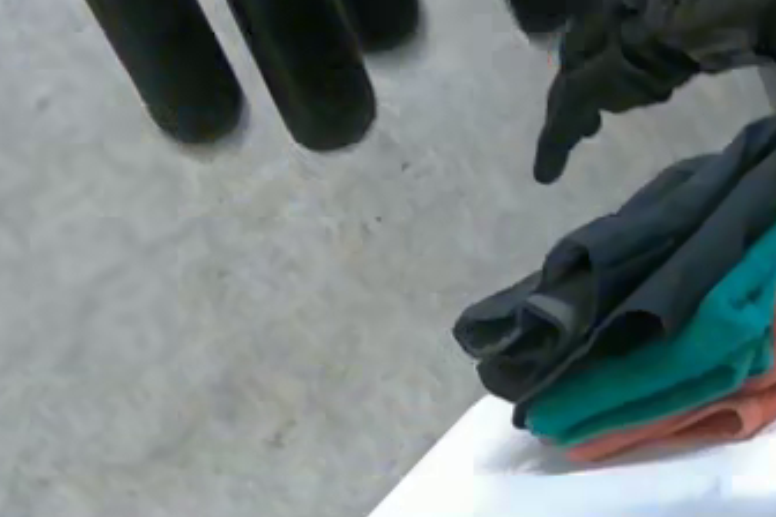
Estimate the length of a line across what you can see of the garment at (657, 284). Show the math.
Actual size ≈ 7.6 cm
Edges: (611, 215), (684, 324)
Size in pixels = √((684 − 611)² + (324 − 215)²) = 131 px
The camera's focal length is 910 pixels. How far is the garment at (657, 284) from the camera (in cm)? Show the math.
Distance = focal length × actual size / size in pixels = 910 × 7.6 / 131 = 52.8 cm
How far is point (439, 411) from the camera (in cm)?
90.2
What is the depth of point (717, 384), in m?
0.529
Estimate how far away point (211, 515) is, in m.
0.715
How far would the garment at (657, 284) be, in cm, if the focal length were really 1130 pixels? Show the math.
Distance = focal length × actual size / size in pixels = 1130 × 7.6 / 131 = 65.6 cm
